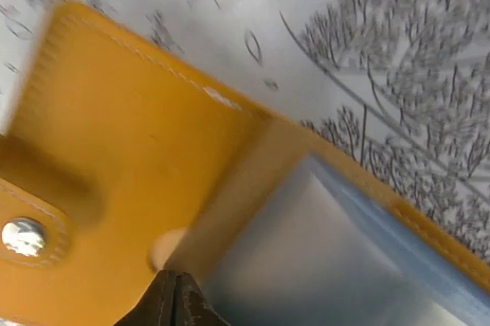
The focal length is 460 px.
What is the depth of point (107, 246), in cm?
13.6
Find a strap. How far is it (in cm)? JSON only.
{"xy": [2, 197], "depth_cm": 11.0}
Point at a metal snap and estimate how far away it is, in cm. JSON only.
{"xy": [24, 236], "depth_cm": 11.3}
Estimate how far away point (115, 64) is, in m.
0.107
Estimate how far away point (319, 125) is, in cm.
12.5
